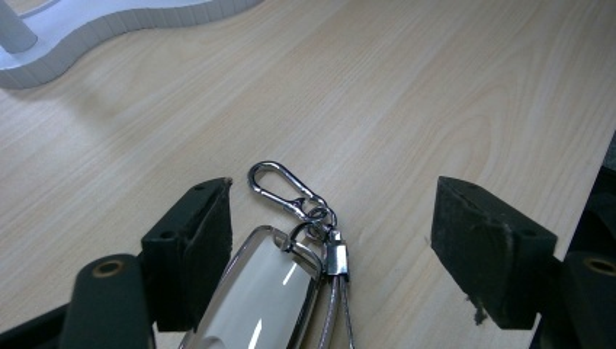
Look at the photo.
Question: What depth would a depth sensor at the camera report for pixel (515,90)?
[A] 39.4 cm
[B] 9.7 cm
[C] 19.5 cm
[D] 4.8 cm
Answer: C

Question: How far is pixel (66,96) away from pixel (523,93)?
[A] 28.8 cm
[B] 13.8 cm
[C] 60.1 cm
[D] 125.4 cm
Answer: A

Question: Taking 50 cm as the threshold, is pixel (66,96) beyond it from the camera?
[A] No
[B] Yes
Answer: A

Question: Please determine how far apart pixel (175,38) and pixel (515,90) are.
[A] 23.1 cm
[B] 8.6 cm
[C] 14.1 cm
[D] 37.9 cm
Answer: A

